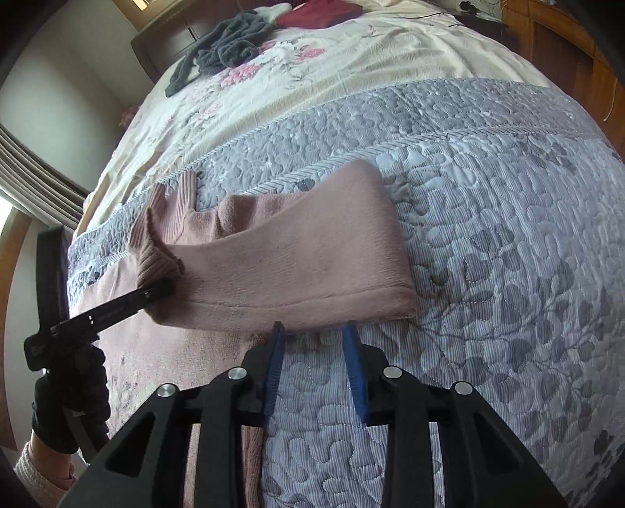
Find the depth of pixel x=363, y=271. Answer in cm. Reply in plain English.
15.3 cm, roughly.
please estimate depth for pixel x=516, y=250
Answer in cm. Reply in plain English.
I'd say 14.1 cm.
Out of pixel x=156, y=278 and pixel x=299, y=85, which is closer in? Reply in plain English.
That's pixel x=156, y=278.
